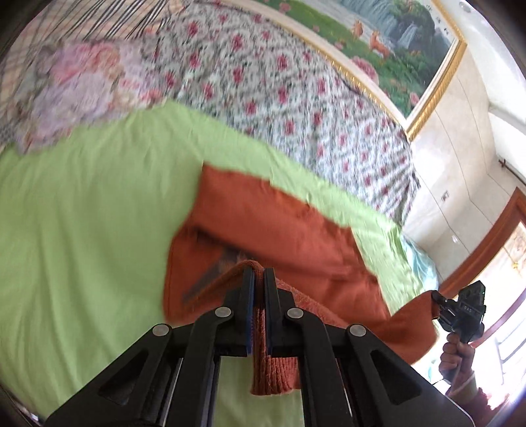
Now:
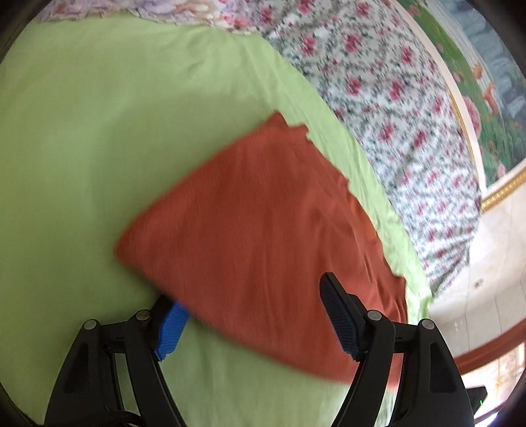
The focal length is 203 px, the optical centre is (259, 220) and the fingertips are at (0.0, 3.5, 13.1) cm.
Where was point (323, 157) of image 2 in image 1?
[245, 173]
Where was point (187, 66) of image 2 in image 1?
[143, 161]
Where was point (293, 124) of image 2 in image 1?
[219, 161]
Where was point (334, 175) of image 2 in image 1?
[257, 182]
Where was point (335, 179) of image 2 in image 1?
[258, 184]
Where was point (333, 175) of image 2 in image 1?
[256, 182]
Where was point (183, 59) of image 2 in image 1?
[138, 156]
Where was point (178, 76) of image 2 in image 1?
[144, 172]
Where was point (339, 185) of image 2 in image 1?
[263, 186]
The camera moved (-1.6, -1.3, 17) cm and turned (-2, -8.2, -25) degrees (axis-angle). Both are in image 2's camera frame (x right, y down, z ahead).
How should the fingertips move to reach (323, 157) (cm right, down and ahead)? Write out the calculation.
Same point in image 1: (245, 173)
Lens distortion: too large to triangulate
Depth ≈ 30.5 cm
Right of the camera ≈ 10.4 cm
Down from the camera ≈ -10.1 cm
Offset = (right, down, depth) − fingertips = (10.4, -10.1, 30.5) − (0.0, 3.5, 13.1) = (10.4, -13.6, 17.4) cm
Between the fingers? no
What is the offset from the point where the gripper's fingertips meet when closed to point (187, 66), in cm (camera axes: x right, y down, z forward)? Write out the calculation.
Same point in image 1: (143, 161)
Lens distortion: too large to triangulate
Depth ≈ 18.3 cm
Right of the camera ≈ -8.7 cm
Down from the camera ≈ -18.7 cm
Offset = (right, down, depth) − fingertips = (-8.7, -18.7, 18.3) − (0.0, 3.5, 13.1) = (-8.7, -22.2, 5.2) cm
Between the fingers? no
